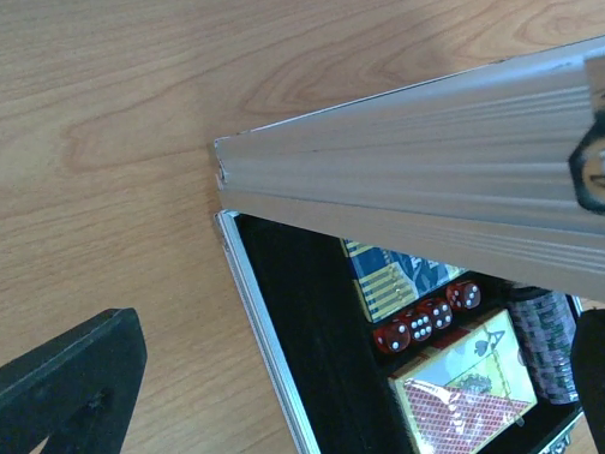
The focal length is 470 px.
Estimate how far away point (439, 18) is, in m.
0.35
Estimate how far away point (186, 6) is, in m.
0.26
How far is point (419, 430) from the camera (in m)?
0.25
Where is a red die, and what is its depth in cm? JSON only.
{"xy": [391, 336], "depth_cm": 26.1}
